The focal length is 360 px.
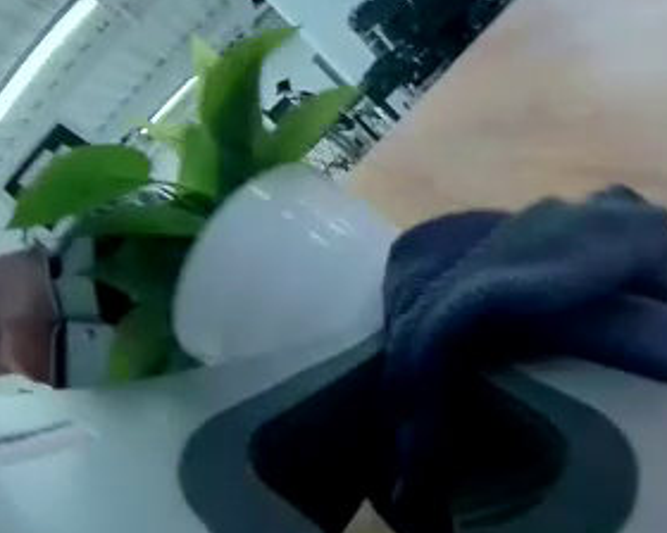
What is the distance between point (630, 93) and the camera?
166 mm

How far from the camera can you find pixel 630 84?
17.0 cm

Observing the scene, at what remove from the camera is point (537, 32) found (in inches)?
15.23

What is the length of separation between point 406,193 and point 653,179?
0.29m

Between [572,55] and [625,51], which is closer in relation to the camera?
[625,51]

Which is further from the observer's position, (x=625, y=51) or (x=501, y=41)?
(x=501, y=41)

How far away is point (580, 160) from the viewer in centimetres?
18.3

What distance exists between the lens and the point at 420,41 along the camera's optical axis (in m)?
1.52

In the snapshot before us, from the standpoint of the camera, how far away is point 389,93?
1595 mm

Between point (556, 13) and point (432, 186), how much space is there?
0.36 m

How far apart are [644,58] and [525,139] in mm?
117

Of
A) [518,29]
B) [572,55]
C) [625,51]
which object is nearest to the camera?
[625,51]

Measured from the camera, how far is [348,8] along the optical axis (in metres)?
2.93

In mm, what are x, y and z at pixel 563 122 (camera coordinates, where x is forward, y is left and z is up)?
(219, -173, 102)

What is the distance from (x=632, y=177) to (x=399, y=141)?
50.0 cm

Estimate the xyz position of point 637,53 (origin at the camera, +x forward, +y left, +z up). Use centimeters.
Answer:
(17.5, -22.7, 15.0)

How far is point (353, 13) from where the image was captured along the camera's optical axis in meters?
2.81
